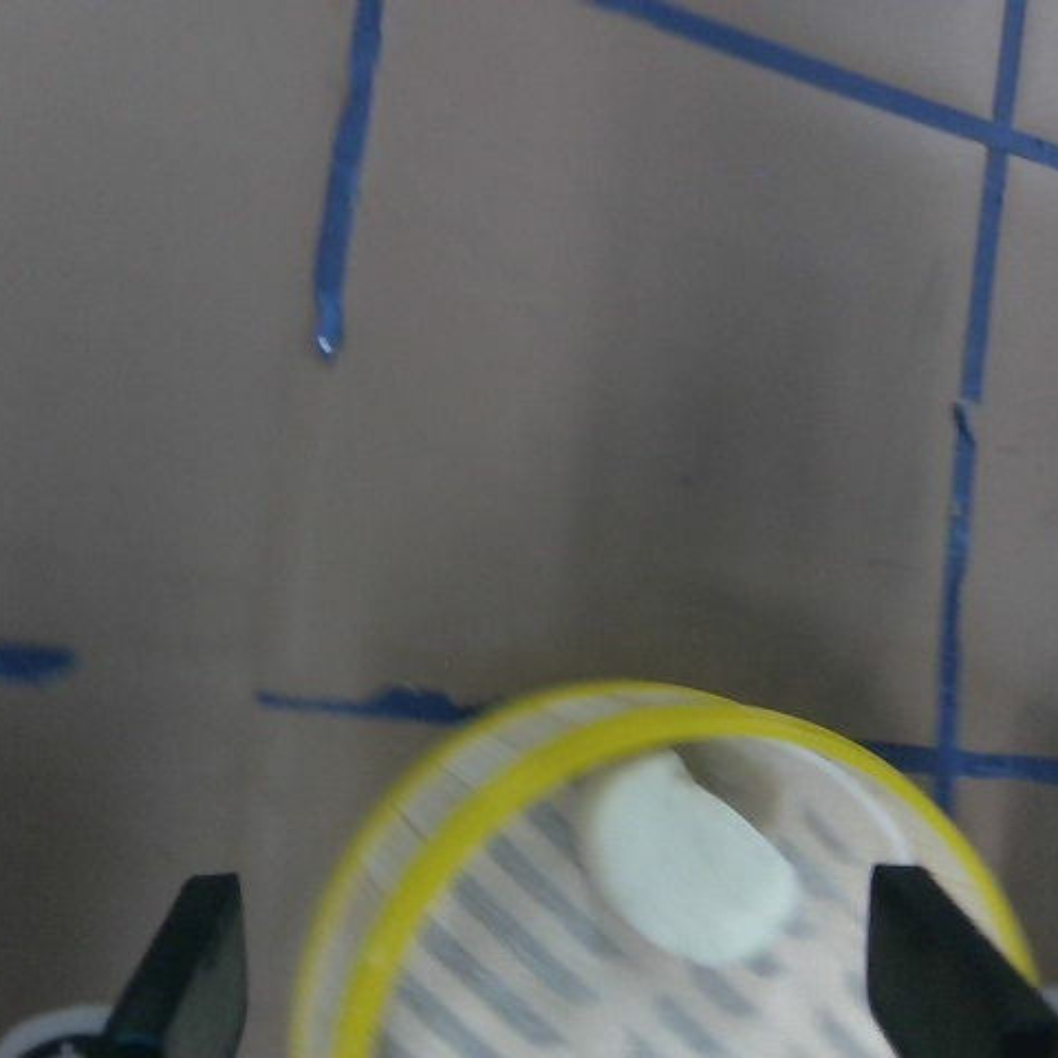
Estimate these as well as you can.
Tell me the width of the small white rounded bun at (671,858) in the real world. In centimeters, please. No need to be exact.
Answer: Something like 4 centimeters.
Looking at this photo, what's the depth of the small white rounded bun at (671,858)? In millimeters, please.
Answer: Estimated at 257 millimeters.
